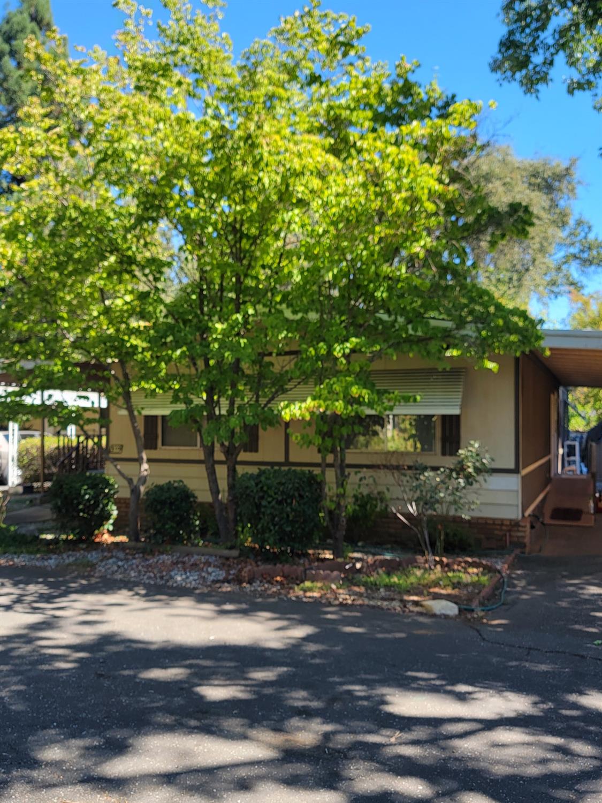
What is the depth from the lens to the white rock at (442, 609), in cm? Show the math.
Edge pixels: (421, 604), (458, 611)
True size across the view ≈ 37.1 cm
Size in the image = √((458 - 421)² + (611 - 604)²) = 38 px
Focal length ≈ 690 px
Depth = focal length × true size / size in the image = 690 × 37.1 / 38 = 673.7 cm
